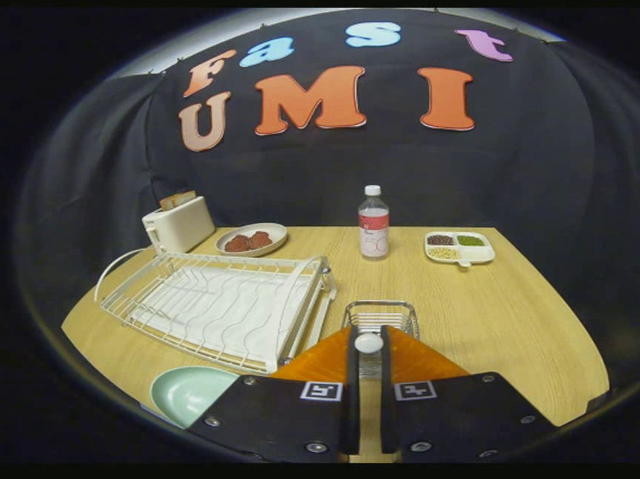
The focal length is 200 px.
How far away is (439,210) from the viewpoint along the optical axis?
22.32 inches

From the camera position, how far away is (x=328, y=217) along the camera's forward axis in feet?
2.302

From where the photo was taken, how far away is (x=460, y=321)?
0.783 ft

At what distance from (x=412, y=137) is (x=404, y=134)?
25 mm

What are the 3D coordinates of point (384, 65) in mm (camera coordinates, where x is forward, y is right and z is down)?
(464, 185, -564)

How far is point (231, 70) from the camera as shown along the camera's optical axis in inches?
23.34

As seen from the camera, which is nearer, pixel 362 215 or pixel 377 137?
pixel 362 215

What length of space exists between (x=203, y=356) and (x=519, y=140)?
985mm

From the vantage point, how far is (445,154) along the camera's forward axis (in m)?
0.501

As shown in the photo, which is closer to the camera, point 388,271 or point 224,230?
point 388,271

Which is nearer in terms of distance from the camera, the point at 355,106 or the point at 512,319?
the point at 512,319

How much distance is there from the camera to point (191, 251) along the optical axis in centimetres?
57.5

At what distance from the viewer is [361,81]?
0.508 meters

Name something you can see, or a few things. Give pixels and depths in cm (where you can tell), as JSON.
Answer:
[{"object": "bottle", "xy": [373, 224], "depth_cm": 38.0}, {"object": "pale green plate", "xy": [185, 393]}, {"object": "toaster", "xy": [177, 224], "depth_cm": 53.2}, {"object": "white dish rack", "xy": [220, 302], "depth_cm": 35.9}, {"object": "divided tray", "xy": [459, 247], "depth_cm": 38.3}, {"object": "wooden table", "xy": [511, 326], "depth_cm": 19.1}]

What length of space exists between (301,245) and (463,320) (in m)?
0.414

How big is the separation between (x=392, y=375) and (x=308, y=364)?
0.044 m

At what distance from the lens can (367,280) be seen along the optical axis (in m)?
0.374

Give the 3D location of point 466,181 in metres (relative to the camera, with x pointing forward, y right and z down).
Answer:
(0.504, 0.457, -0.182)
